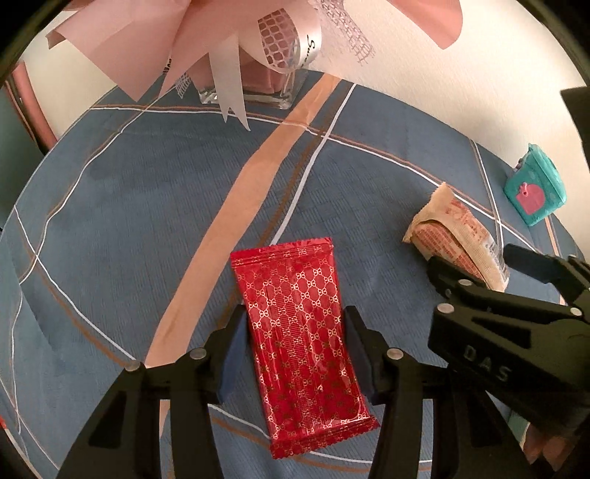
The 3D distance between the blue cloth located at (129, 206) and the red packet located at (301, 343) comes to 18.4 cm.
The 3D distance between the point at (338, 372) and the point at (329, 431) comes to 3.4 cm.
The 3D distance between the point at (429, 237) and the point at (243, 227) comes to 13.6 cm.
